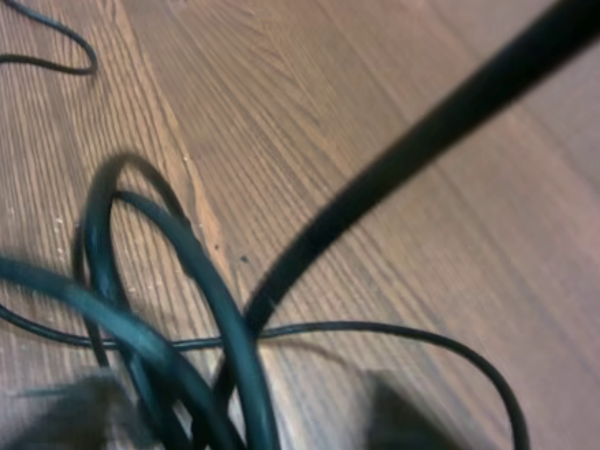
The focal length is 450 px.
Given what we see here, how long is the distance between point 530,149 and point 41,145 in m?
0.43

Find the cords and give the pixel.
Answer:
(246, 346)

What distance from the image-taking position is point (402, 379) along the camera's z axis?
27.4 centimetres

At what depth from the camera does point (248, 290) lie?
26.9 centimetres

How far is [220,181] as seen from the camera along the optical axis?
12.06 inches

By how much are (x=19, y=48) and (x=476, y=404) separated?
0.40 meters

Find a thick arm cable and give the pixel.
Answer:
(454, 107)

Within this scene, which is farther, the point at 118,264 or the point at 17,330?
the point at 118,264

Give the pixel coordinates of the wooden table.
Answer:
(390,205)

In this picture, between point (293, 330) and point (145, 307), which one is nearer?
point (145, 307)

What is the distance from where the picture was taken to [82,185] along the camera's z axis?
0.27 m

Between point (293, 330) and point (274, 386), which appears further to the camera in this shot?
point (293, 330)

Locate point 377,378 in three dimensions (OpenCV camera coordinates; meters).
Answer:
(0.045, 0.090, 0.268)

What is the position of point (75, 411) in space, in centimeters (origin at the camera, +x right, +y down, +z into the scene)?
(-3.6, 3.0, 6.6)

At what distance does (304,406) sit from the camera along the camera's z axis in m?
0.24

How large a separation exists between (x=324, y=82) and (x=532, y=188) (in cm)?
20.9

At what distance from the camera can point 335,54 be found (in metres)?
0.44

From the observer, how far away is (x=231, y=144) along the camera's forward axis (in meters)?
0.33

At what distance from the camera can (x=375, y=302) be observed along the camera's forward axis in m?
0.30

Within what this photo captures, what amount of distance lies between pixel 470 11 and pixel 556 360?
1.299 feet
